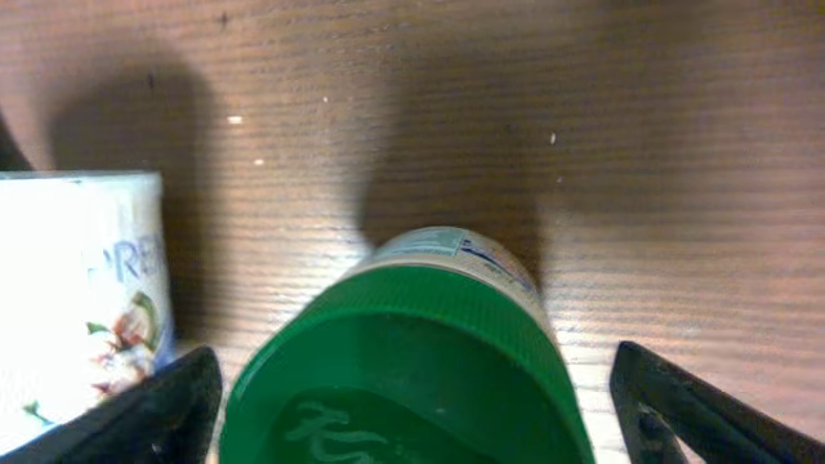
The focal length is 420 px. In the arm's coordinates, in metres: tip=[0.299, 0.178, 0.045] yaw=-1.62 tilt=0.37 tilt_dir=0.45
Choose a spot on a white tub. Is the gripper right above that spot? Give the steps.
White tub: at (77, 297)
Where the gripper would land: (407, 383)
Error right in the picture: about -0.093 m
Error up in the picture: about 0.013 m
Picture right, in the arm's axes = (cos(yaw), sin(yaw)) = (cos(-1.62), sin(-1.62)) = (-0.049, -0.999)
Picture up, in the arm's axes = (-sin(yaw), cos(yaw)) = (0.999, -0.049)
Move = error right * picture right + error up * picture up = -0.093 * (-0.049, -0.999) + 0.013 * (0.999, -0.049) = (0.018, 0.092) m
New position = tip + move = (0.299, 0.178) + (0.018, 0.092) = (0.317, 0.270) m
Length of the move = sqrt(0.018^2 + 0.092^2) = 0.094 m
Lined up (within 0.02 m)? 0.094 >= 0.02, so no
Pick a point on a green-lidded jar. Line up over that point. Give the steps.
Green-lidded jar: at (413, 361)
Where the gripper would land: (407, 383)
Error right in the picture: about 0.006 m
Error up in the picture: about 0.017 m
Picture right, in the arm's axes = (cos(yaw), sin(yaw)) = (cos(-1.62), sin(-1.62)) = (-0.049, -0.999)
Picture up, in the arm's axes = (-sin(yaw), cos(yaw)) = (0.999, -0.049)
Move = error right * picture right + error up * picture up = 0.006 * (-0.049, -0.999) + 0.017 * (0.999, -0.049) = (0.017, -0.007) m
New position = tip + move = (0.299, 0.178) + (0.017, -0.007) = (0.316, 0.171) m
Length of the move = sqrt(0.017^2 + (-0.007)^2) = 0.018 m
Lined up to begin with (within 0.02 m)? 0.018 < 0.02, so yes
